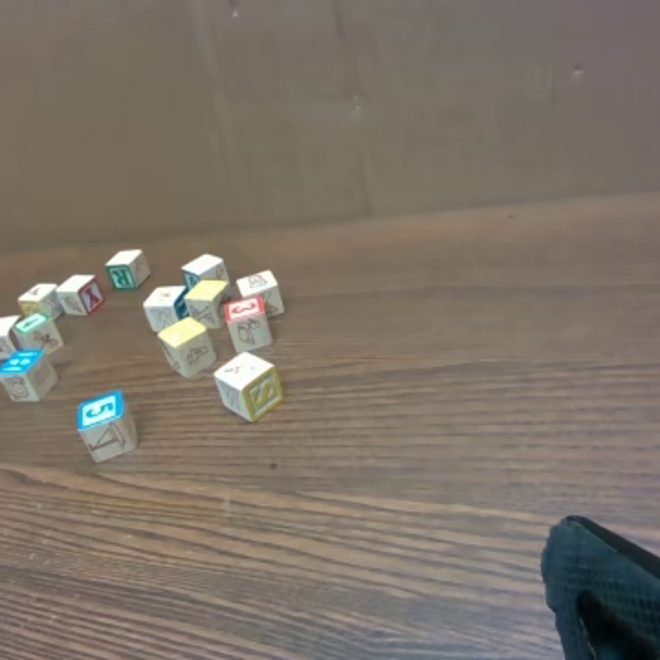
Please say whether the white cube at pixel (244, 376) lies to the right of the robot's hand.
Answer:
no
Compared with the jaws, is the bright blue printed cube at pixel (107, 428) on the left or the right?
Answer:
left
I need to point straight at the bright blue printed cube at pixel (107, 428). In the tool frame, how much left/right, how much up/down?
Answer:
4.1 inches to the left; 5.9 inches down
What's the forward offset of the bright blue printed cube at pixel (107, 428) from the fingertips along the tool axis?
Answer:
10.0 inches
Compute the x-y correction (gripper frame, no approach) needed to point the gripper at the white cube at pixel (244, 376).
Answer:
0.5 inches to the left; 4.7 inches down
